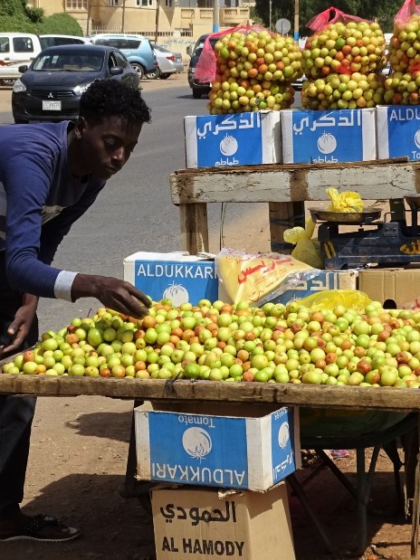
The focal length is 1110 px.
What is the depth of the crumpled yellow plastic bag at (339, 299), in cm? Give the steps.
Opposite edges: (299, 300), (371, 300)
True size ≈ 30.3 cm
Size in pixels = 371 − 299 = 72 px
Depth = focal length × true size ÷ size in pixels = 1110 × 30.3 ÷ 72 = 467.1 cm
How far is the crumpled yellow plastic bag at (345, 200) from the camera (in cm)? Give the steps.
Opposite edges: (328, 199), (364, 204)
True size ≈ 17.6 cm
Size in pixels = √((364 − 328)² + (204 − 199)²) = 36 px
Depth = focal length × true size ÷ size in pixels = 1110 × 17.6 ÷ 36 = 542.7 cm
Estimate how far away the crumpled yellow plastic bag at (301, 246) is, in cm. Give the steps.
Opposite edges: (308, 217), (318, 269)
True size ≈ 27.6 cm
Size in pixels = √((318 − 308)² + (269 − 217)²) = 53 px
Depth = focal length × true size ÷ size in pixels = 1110 × 27.6 ÷ 53 = 578.0 cm
